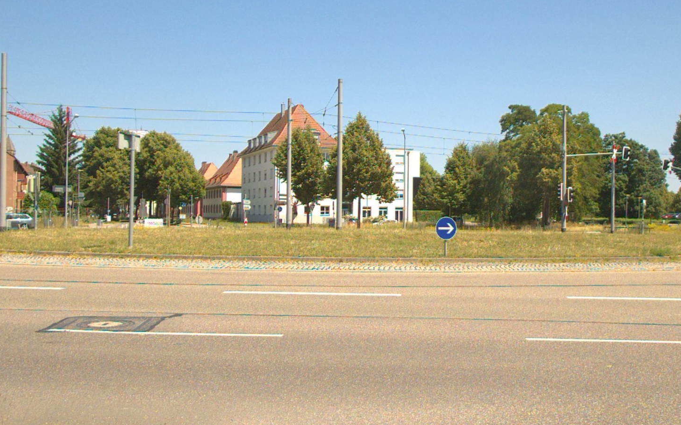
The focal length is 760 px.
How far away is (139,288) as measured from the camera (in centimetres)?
1390

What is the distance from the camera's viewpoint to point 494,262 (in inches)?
755

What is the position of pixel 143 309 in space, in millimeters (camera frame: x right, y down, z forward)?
(-2879, 1354, 11199)

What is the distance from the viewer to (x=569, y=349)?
8405 mm

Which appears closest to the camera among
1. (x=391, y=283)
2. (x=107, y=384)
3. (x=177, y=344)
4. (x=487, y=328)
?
(x=107, y=384)

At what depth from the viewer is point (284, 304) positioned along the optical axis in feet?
38.7

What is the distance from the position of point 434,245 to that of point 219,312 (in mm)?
13164

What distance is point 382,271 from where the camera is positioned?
17.5m

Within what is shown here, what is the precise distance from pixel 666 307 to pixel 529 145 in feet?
225

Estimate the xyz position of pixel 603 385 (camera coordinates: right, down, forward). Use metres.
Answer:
(2.33, 1.47, 6.66)

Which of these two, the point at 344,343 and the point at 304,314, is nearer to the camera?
the point at 344,343

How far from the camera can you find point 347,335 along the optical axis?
29.8 feet

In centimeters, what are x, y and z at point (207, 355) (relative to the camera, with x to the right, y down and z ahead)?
(-138, 142, 795)

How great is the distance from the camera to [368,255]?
19808 mm

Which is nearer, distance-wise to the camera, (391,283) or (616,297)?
(616,297)

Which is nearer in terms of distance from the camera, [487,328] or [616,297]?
[487,328]

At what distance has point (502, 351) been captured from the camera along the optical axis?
8140 mm

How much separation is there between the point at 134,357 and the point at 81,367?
0.70 meters

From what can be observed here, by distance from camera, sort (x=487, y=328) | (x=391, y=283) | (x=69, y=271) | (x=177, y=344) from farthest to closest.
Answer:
(x=69, y=271) → (x=391, y=283) → (x=487, y=328) → (x=177, y=344)

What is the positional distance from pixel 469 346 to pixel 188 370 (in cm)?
311

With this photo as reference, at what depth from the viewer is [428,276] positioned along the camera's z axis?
16270 millimetres

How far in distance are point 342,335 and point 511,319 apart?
8.70ft

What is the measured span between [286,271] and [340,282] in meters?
2.54
